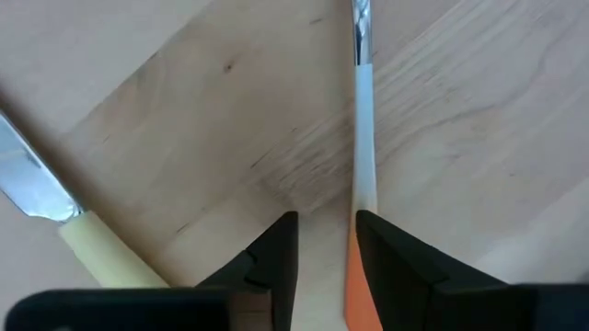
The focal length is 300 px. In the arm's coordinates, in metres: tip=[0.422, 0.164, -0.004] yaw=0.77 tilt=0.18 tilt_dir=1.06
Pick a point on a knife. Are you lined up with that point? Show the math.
Knife: pixel (31, 187)
Where the gripper would land: (323, 217)
Gap right in the picture ≈ -0.092 m
Gap up in the picture ≈ 0.019 m
Picture right, in the arm's axes = (cos(yaw), sin(yaw)) = (cos(0.77), sin(0.77)) = (0.718, 0.696)
Picture up, in the arm's axes = (-sin(yaw), cos(yaw)) = (-0.696, 0.718)
Move = gap right × picture right + gap up × picture up = -0.092 × (0.718, 0.696) + 0.019 × (-0.696, 0.718) = (-0.079, -0.050) m
Goal = tip + move = (0.422, 0.164) + (-0.079, -0.050) = (0.343, 0.114) m
Length of the move = √((-0.079)² + (-0.050)²) = 0.093 m
Lined up (within 0.02 m)? 0.093 ≥ 0.02, so no
